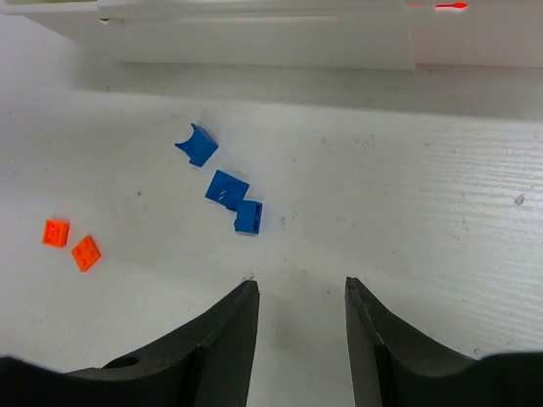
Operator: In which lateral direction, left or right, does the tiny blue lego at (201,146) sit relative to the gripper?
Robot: The tiny blue lego at (201,146)? left.
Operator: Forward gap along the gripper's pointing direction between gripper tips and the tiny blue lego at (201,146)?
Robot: 3.4 in.
